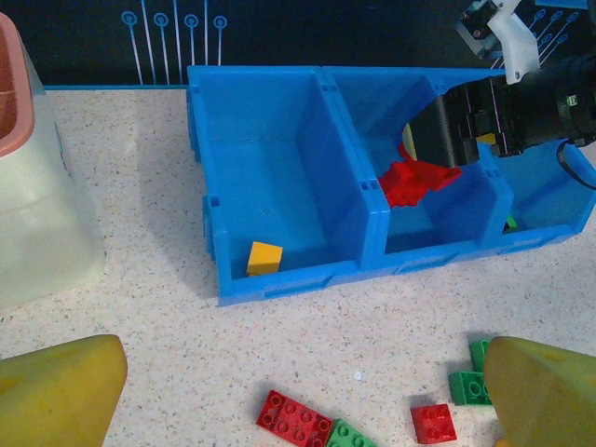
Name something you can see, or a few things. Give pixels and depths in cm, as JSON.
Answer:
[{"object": "blue tray", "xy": [298, 280], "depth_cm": 34.8}]

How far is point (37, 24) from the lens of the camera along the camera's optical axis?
42.3 centimetres

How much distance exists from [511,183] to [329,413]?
0.416 m

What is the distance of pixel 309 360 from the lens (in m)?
0.366

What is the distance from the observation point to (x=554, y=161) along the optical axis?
465 mm

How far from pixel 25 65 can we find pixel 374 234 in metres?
0.293

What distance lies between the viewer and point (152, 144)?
456mm

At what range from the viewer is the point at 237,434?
1.054ft

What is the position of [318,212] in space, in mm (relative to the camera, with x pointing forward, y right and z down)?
(452, 25, -13)

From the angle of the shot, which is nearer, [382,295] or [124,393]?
[124,393]

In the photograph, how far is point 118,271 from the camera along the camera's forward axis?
371 millimetres

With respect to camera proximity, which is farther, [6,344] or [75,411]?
[6,344]

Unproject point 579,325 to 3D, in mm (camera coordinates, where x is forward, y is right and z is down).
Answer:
(454, 357, 130)

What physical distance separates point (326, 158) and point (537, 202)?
1.026 feet

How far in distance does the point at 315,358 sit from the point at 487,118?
27.1cm

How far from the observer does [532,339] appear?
0.430m

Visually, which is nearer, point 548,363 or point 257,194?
point 548,363

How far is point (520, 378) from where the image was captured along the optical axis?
7.9 centimetres
